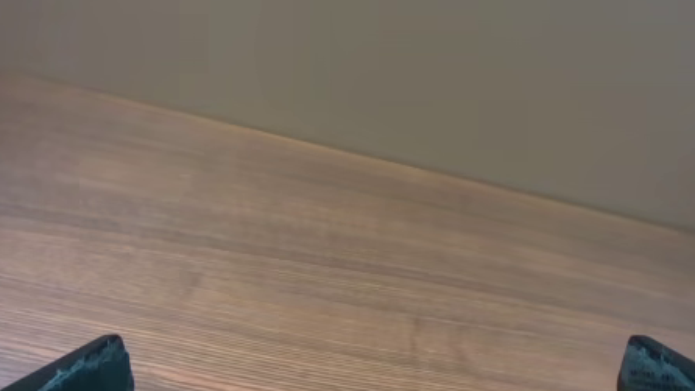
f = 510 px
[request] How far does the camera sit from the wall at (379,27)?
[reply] 55.5 centimeters
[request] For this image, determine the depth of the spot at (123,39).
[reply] 58.2 centimeters
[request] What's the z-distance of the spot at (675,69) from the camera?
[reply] 55.6 centimeters
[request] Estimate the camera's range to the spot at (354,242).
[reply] 46.7 centimeters
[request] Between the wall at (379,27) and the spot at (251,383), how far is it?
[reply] 39.8 centimeters
